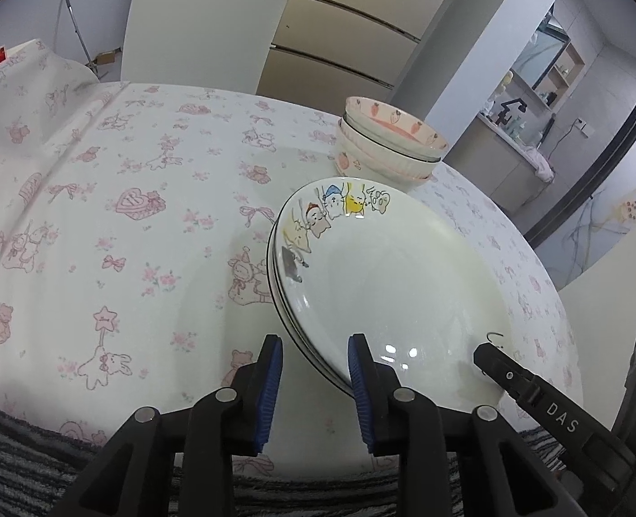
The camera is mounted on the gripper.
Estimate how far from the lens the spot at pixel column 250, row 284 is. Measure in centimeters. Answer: The depth is 19.2cm.
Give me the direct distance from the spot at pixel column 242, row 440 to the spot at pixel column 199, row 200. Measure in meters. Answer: The distance is about 0.207m.
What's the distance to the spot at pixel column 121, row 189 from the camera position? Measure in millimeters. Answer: About 196mm.
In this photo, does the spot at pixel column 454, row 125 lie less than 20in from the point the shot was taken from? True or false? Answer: False
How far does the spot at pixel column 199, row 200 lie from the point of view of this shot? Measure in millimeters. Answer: Somewhere near 222mm.
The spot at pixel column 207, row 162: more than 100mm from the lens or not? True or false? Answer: True
